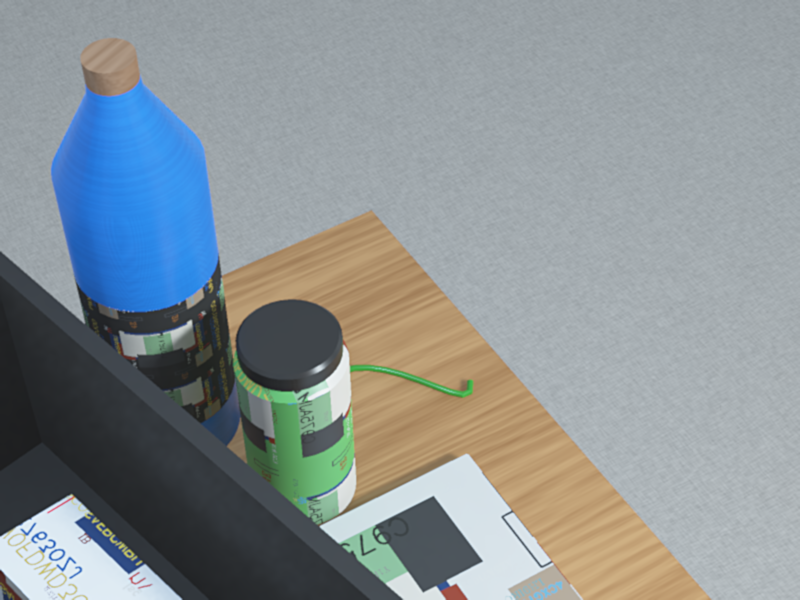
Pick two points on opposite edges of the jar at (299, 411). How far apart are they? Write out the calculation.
Real span ~ 6.6 cm
Edges: (240, 415), (351, 408)
Span in the image = sqrt((351 - 240)**2 + (415 - 408)**2) = 111 px
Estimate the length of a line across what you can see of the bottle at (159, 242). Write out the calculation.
Real span ~ 8.6 cm
Edges: (69, 255), (215, 235)
Span in the image = sqrt((215 - 69)**2 + (255 - 235)**2) = 147 px
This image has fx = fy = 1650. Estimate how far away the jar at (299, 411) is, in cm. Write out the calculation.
Distance = focal length * real span / span in the image = 1650 * 6.6 / 111 = 98.1 cm
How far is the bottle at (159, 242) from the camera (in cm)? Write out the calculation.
Distance = focal length * real span / span in the image = 1650 * 8.6 / 147 = 96.5 cm
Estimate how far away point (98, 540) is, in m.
0.928
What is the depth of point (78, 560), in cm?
91.7
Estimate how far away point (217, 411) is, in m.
1.065
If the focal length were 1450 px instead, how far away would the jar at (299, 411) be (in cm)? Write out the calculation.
Distance = focal length * real span / span in the image = 1450 * 6.6 / 111 = 86.2 cm
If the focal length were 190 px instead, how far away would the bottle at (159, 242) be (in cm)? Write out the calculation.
Distance = focal length * real span / span in the image = 190 * 8.6 / 147 = 11.1 cm
